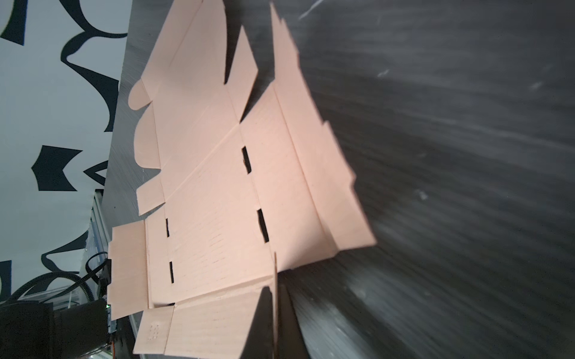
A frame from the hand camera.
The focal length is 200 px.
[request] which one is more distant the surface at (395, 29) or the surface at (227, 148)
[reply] The surface at (227, 148)
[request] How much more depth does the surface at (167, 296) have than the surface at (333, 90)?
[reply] 3.9 inches
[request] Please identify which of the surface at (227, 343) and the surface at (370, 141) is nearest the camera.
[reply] The surface at (370, 141)
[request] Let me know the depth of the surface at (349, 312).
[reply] 3.8 inches
